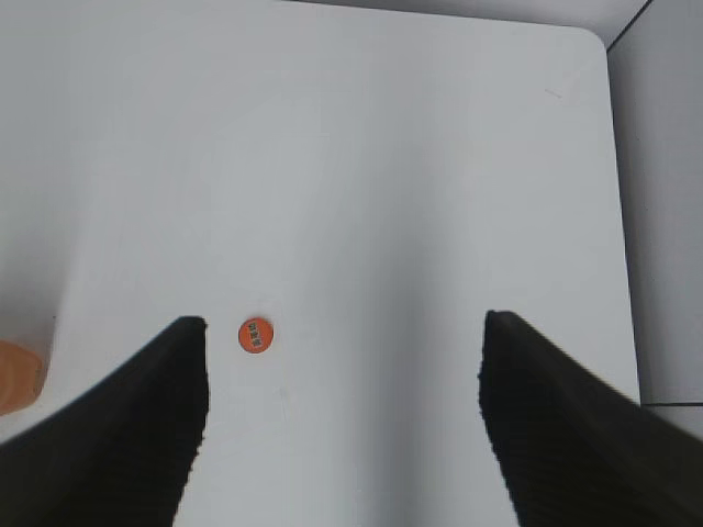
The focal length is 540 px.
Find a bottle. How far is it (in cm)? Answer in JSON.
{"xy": [17, 379], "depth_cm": 41.8}
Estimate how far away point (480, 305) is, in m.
0.493
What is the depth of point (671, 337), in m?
0.486
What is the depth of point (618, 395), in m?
0.086
